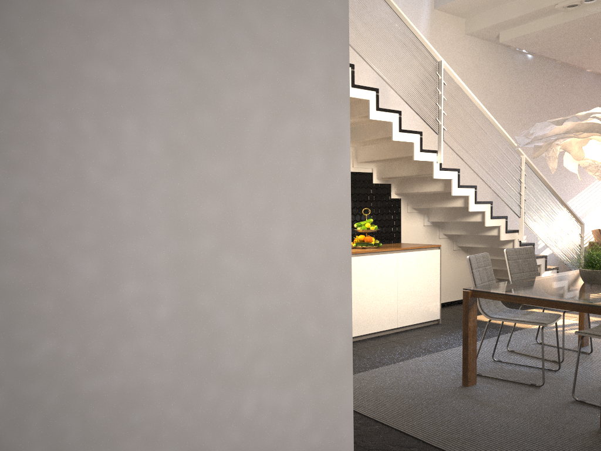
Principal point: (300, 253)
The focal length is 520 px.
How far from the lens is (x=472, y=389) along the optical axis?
3.67 meters

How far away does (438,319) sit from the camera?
5.85 m

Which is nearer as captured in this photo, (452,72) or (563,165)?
(452,72)

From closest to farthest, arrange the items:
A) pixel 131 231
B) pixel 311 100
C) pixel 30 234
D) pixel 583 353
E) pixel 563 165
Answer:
pixel 30 234 < pixel 131 231 < pixel 311 100 < pixel 583 353 < pixel 563 165

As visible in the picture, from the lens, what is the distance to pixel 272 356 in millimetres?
364

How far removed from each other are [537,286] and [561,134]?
42.5 inches

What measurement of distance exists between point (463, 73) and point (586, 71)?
3.30 meters

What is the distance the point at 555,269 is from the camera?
671 centimetres

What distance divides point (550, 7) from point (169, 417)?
6.95m

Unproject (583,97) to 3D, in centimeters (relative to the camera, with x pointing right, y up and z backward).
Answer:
(473, 261, -869)

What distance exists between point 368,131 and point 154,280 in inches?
200

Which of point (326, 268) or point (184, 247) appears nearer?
point (184, 247)

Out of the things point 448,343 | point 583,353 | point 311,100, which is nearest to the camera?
point 311,100

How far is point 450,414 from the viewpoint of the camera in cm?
323

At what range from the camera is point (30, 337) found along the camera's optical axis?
273mm

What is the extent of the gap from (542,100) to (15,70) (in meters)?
8.88

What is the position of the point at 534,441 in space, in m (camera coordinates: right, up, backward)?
(1.28, -1.02, -2.84)

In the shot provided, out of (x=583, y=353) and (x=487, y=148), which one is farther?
(x=487, y=148)

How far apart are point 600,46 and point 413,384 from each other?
230 inches

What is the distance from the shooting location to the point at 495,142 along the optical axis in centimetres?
571

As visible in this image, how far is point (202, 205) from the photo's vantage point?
33 cm

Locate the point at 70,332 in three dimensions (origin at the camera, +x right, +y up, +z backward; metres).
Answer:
(-0.13, -0.04, -0.28)

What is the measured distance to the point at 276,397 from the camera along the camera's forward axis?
1.21ft
